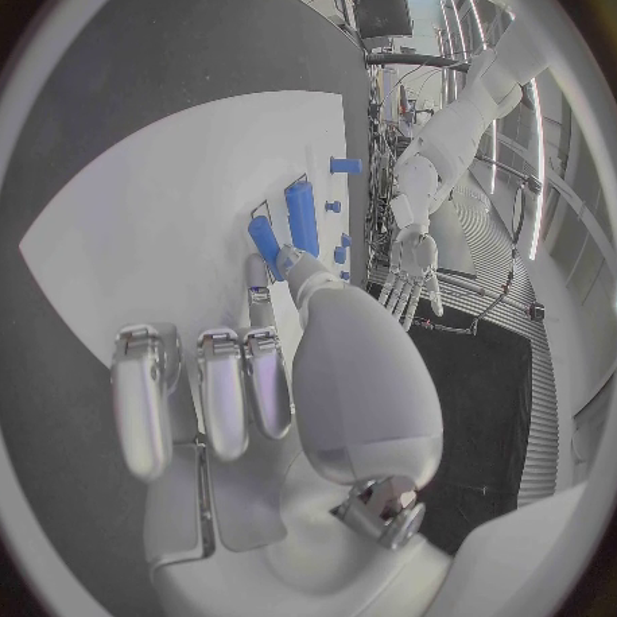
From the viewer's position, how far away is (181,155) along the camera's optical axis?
0.07 meters

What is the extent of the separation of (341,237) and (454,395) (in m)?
0.97

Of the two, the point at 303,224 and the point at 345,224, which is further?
the point at 345,224

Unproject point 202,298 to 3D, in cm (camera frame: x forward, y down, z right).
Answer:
(10.7, -0.5, -6.9)

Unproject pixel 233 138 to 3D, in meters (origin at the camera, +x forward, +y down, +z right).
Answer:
(0.099, -0.096, -0.051)

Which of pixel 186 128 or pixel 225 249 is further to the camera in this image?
pixel 225 249

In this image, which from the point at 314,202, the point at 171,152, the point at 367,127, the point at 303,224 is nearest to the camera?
the point at 171,152

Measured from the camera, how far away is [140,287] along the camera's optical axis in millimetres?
70

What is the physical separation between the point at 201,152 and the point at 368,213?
2.052 ft

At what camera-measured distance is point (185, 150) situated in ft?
0.24

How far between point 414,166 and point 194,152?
35.2 centimetres

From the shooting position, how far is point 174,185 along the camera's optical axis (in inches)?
2.93

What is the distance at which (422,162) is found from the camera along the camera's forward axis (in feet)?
0.84

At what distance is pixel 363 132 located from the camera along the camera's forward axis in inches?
15.25

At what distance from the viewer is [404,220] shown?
0.28 meters

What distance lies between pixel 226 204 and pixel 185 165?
0.119 feet

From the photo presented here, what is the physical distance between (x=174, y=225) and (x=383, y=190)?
0.75 metres

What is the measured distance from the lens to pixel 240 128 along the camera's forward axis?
0.10 meters

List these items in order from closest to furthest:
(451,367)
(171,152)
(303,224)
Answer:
(171,152) → (303,224) → (451,367)

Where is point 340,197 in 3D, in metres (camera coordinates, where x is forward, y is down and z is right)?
(0.287, -0.152, 0.055)

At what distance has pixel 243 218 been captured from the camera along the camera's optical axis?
124 mm

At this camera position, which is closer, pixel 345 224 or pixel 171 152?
pixel 171 152

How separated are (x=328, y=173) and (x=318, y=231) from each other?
72mm
